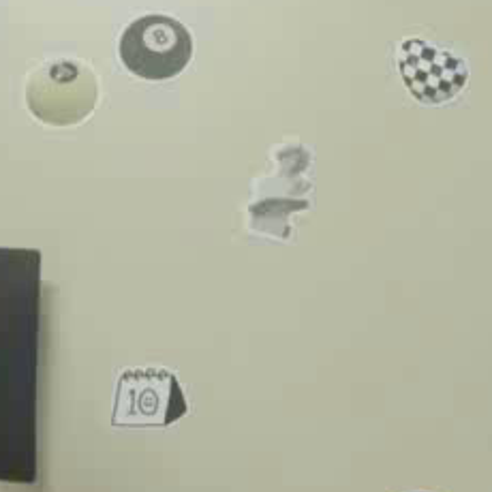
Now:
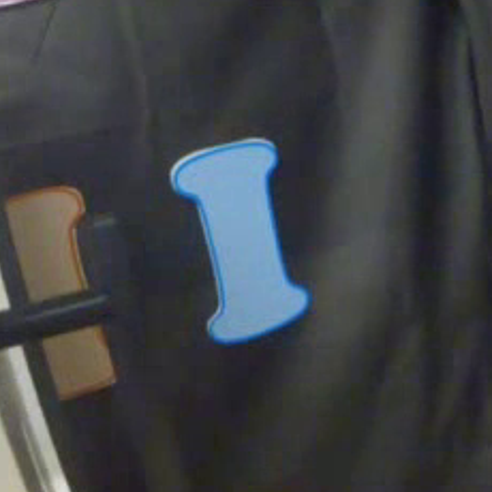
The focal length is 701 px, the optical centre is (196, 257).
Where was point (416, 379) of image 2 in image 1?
out of view
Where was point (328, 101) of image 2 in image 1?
out of view
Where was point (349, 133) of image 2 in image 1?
out of view
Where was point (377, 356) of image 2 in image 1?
out of view
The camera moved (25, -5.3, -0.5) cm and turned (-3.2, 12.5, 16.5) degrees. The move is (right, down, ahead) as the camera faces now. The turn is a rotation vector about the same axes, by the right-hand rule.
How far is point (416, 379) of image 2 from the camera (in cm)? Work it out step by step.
Match in image 1: out of view, so can't triangulate
Depth by eye ~ 105.2 cm
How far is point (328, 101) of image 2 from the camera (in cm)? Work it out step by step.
Match in image 1: out of view, so can't triangulate
Depth by eye ~ 100.6 cm
